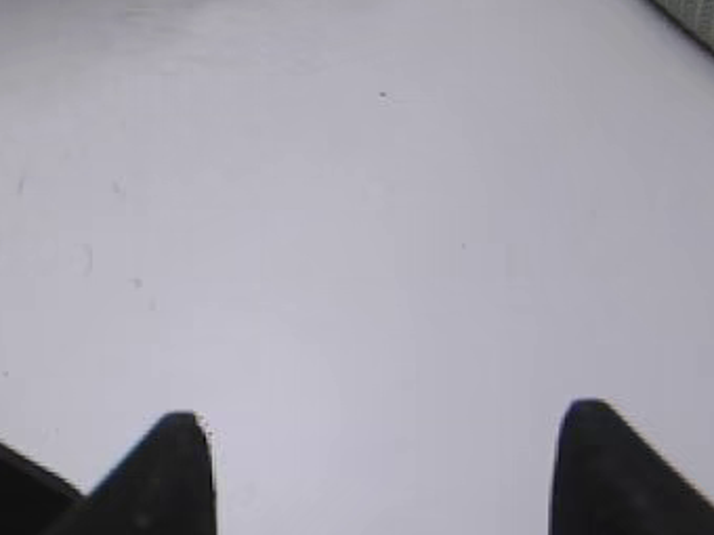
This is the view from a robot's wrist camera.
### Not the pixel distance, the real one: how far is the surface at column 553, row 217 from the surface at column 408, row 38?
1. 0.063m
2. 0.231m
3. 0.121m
3

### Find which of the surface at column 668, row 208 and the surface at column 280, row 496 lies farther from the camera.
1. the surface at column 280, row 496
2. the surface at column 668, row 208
2

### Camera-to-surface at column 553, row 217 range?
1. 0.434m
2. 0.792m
1

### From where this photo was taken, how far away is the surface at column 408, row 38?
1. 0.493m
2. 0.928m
1

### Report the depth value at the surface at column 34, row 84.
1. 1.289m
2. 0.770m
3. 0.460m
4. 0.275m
3

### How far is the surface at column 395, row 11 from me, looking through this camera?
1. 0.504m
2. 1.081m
1

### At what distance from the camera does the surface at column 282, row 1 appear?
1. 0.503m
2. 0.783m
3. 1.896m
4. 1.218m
1

